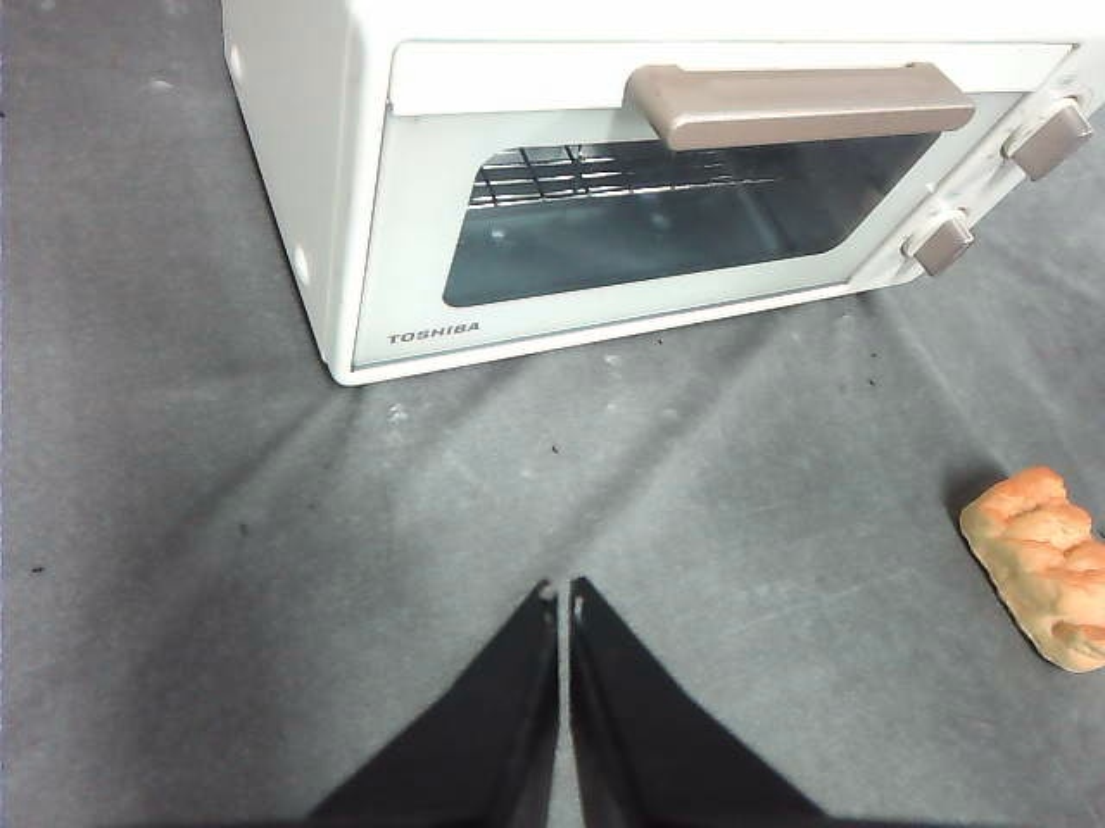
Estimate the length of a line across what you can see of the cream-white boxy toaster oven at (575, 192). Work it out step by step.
Real span ~ 38.0 cm
Endpoints: (268, 192), (1007, 192)
Span in the image = 1007 - 268 = 739 px
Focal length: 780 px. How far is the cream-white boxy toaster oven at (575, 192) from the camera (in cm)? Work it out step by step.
Distance from the camera = focal length * real span / span in the image = 780 * 38.0 / 739 = 40.1 cm
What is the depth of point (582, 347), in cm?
42.6
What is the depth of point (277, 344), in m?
0.373
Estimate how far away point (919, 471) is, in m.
0.452
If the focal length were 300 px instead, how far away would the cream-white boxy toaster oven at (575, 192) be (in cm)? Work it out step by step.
Distance from the camera = focal length * real span / span in the image = 300 * 38.0 / 739 = 15.4 cm
